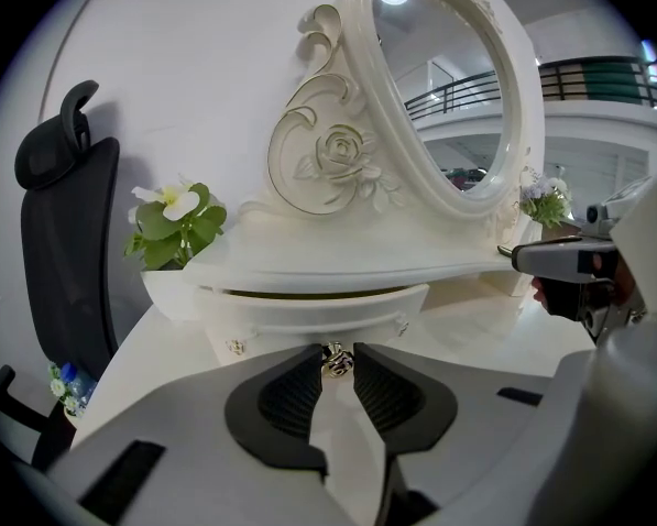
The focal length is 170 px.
### What depth does the camera see the drawer at (314,309) at? [cm]
Approx. 9.7 cm.

### i need the depth for the carved rose scroll at (336,154)
[cm]
Approx. 16.8 cm.

### hey which is further back, the spot at (370,293) or the spot at (311,161)
The spot at (311,161).

### Which object lies further away from the lens, the spot at (426,200) or the spot at (190,215)?
The spot at (426,200).

### Which has the lower depth value, the spot at (441,123) or the spot at (298,288)?
The spot at (298,288).

### Using depth, how far is the spot at (311,161) from the spot at (426,200)? [cm]
Approx. 19.0 cm.

### Is the spot at (269,133) out past 10 cm from the camera? Answer yes or no.
Yes.

